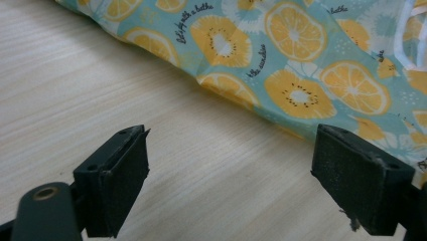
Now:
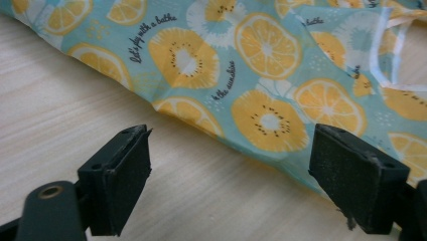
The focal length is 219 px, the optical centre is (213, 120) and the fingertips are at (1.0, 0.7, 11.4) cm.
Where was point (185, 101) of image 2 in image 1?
[225, 76]
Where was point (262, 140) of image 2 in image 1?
[293, 110]
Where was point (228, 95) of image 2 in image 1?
[260, 74]
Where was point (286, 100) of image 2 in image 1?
[313, 80]
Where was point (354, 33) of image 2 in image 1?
[379, 19]
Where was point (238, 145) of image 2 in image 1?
[272, 112]
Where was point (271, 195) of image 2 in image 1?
[300, 162]
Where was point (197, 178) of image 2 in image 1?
[234, 145]
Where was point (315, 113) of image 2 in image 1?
[340, 92]
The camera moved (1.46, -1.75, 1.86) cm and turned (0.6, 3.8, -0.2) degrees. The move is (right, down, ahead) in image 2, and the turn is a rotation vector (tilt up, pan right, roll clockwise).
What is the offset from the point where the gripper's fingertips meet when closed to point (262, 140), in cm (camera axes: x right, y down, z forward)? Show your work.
In image 1: (293, 110)
Lens distortion: small
With the camera's turn undone = (293, 110) rotated by (-0.6, -3.8, 0.2) degrees = (277, 113)
Shift in y = 113 - 140 = -27 px
Pixels from centre = 113 - 120 = -7 px
Depth = (focal length · move down - pixels from centre · move ahead) / shift = (219 · (-1.75) - (-7) · 1.86) / (-27) = (-383.25 - (-13.02)) / (-27) = -370.23 / (-27) = 13.7 cm
Right of the camera = (x - centre x) · depth / focal length = (262 - 213) · 13.7 / 219 = 3.1 cm
Down from the camera = (y - centre y) · depth / focal length = (140 - 120) · 13.7 / 219 = 1.3 cm
Offset = (right, down, depth) - fingertips = (3.1, 1.3, 13.7) - (1.0, 0.7, 11.4) = (2.1, 0.6, 2.3) cm
Is that point where the fingertips would close? no
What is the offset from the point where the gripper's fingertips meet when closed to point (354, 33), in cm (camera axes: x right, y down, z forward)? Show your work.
In image 1: (379, 19)
Lens distortion: small
With the camera's turn undone = (379, 19) rotated by (-0.6, -3.8, 0.2) degrees = (357, 27)
Shift in y = 27 - 33 = -6 px, too small to triangulate
Depth ≈ 20.0 cm
Right of the camera ≈ 13.0 cm
Down from the camera ≈ -8.1 cm
Offset = (right, down, depth) - fingertips = (13.0, -8.1, 20.0) - (1.0, 0.7, 11.4) = (12.0, -8.8, 8.6) cm
Is that point where the fingertips would close? no
